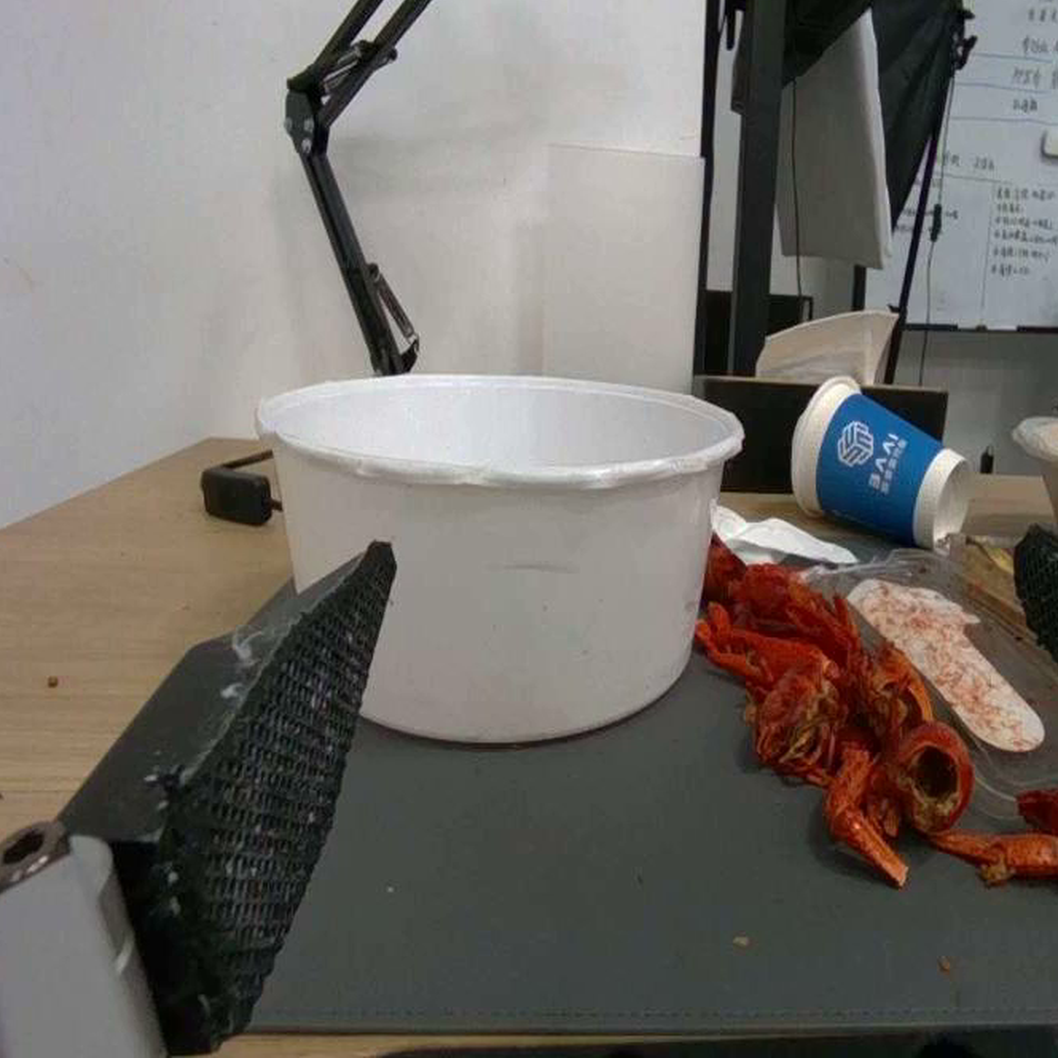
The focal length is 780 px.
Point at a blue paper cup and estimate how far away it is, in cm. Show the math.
Location: (869, 470)
Endpoints: (793, 434), (969, 490)
Span in the image = √((969 - 793)² + (490 - 434)²) = 185 px
Real span ≈ 13.8 cm
Depth = focal length × real span / span in the image = 780 × 13.8 / 185 = 58.2 cm
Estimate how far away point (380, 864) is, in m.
0.254
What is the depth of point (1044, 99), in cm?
246.8
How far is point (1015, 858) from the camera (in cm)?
25.3
